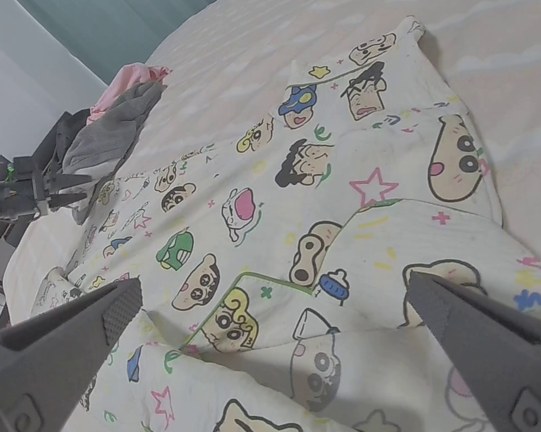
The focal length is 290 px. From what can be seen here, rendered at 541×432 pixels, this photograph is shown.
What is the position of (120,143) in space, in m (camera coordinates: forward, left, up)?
(0.535, 0.312, 0.137)

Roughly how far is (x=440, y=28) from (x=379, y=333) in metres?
0.247

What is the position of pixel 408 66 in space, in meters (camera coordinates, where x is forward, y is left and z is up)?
(0.171, -0.100, 0.101)

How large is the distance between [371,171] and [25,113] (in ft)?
9.263

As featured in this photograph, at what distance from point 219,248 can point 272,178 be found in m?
0.074

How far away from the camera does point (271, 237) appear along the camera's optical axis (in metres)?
0.212

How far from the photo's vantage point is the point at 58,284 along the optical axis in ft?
1.145

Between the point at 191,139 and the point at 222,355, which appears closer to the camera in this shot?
the point at 222,355

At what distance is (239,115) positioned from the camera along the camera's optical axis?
1.077 feet

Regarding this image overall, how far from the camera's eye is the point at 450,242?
11.8cm

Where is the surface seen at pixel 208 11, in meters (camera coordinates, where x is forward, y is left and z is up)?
(1.003, 0.272, 0.860)

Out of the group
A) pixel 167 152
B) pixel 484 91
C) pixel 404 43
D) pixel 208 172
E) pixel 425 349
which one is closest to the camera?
pixel 425 349

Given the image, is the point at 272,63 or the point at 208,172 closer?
the point at 208,172

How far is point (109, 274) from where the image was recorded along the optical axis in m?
0.325

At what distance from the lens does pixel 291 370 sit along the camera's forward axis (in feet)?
0.533

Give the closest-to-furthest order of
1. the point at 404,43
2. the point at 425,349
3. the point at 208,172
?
the point at 425,349
the point at 404,43
the point at 208,172

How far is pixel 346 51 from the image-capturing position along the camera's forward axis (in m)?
0.260

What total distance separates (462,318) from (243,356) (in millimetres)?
149

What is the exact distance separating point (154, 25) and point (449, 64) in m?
2.010

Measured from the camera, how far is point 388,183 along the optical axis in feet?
0.520

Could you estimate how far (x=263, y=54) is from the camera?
1.251 ft

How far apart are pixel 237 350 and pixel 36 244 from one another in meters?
0.814

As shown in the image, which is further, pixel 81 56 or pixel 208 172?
pixel 81 56
